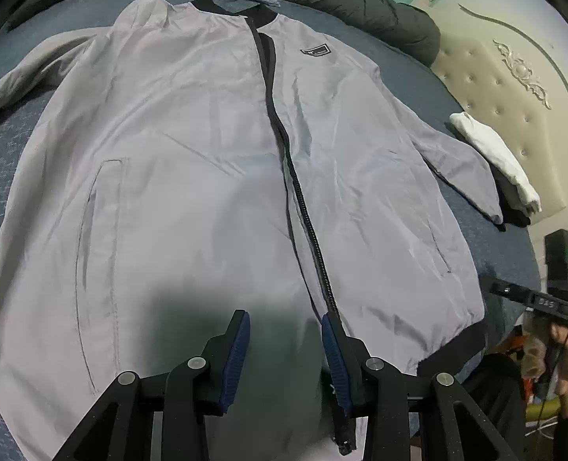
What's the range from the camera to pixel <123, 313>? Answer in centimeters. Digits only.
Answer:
11.2
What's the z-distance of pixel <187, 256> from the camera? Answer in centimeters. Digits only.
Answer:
14.7
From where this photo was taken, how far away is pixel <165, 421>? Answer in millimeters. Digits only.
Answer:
46
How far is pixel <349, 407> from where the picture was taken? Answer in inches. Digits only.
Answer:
2.4
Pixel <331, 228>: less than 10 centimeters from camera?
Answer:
No
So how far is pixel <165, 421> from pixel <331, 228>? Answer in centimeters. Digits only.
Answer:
18.3
